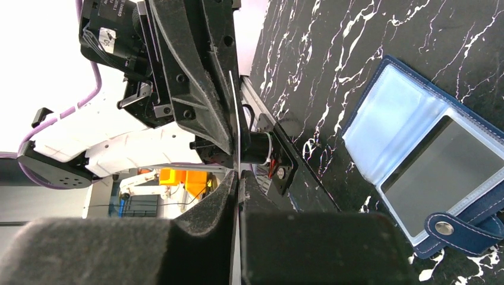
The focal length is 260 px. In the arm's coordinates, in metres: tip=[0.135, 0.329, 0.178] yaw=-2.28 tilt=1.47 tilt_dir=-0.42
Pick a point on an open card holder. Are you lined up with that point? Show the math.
Open card holder: at (410, 133)
Going straight down, the gripper lands at: (427, 191)
Gap right in the image ≈ -0.002 m
Gap up in the image ≈ 0.050 m
Image right, in the arm's axes = (cos(yaw), sin(yaw)) = (cos(-2.28), sin(-2.28)) = (-0.651, -0.759)
Image up, in the arm's axes = (-sin(yaw), cos(yaw)) = (0.759, -0.651)
Move = gap right · image right + gap up · image up = -0.002 · (-0.651, -0.759) + 0.050 · (0.759, -0.651) = (0.039, -0.031) m
Target = tip + move = (0.135, 0.329) + (0.039, -0.031) = (0.174, 0.298) m
Distance to move = √(0.039² + (-0.031)²) = 0.050 m
Lined up (within 0.02 m)? 0.050 ≥ 0.02, so no
